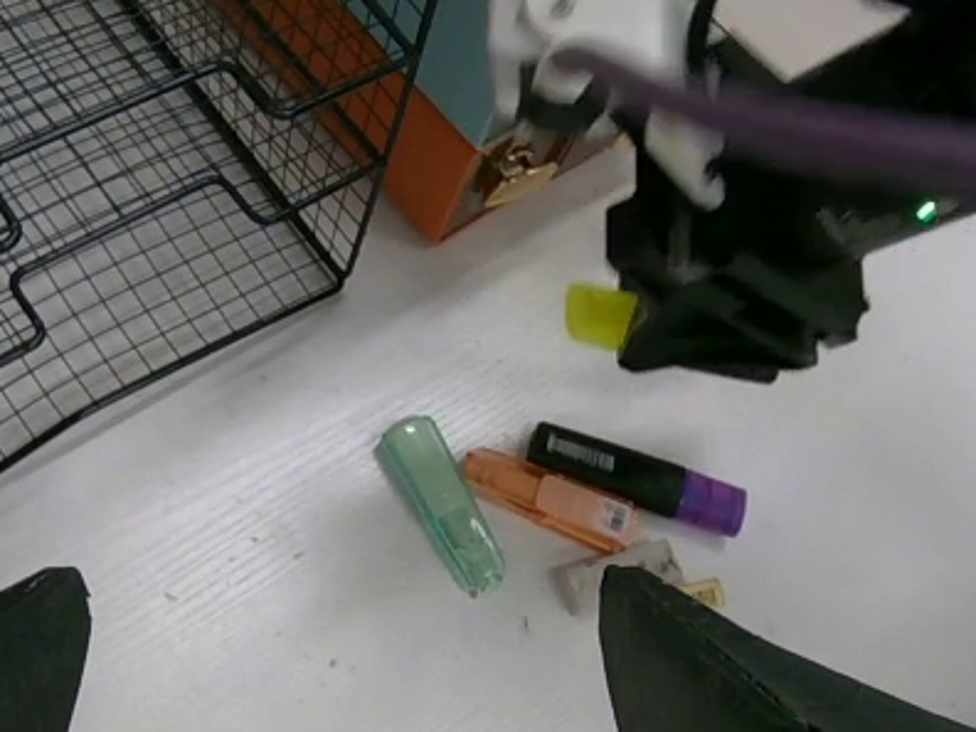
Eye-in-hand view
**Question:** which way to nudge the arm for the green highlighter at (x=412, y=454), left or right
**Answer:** Right

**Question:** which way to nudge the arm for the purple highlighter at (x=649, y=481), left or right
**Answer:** Right

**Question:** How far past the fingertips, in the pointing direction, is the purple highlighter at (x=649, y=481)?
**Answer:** 198mm

